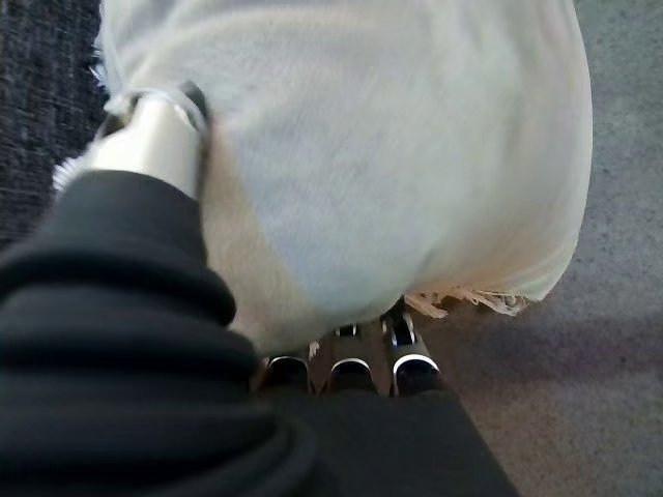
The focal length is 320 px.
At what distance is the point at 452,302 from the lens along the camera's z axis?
0.320 meters

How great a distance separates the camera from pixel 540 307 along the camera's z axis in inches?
11.28

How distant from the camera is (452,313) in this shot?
12.59 inches

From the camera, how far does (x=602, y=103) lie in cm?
27.6

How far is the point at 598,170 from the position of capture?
0.274 m
